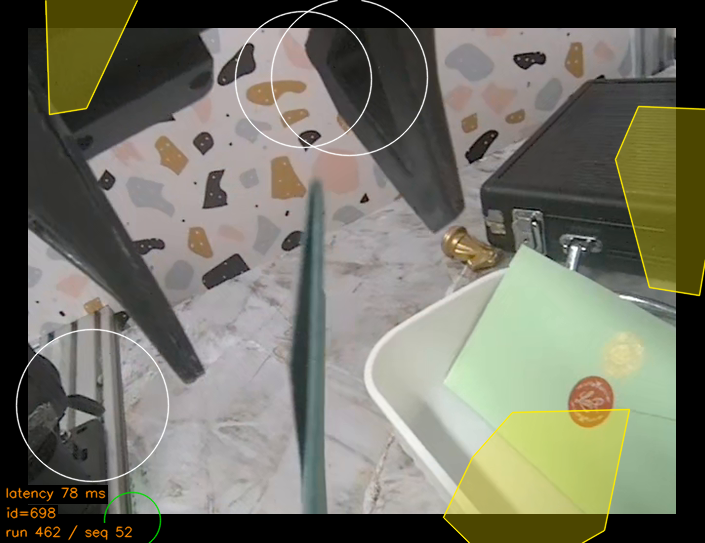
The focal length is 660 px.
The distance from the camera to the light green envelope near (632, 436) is 36.6 cm.
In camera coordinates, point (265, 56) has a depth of 73.6 cm.
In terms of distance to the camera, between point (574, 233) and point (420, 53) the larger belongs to point (574, 233).
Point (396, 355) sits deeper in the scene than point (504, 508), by 6.8 cm.
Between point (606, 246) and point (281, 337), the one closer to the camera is point (606, 246).
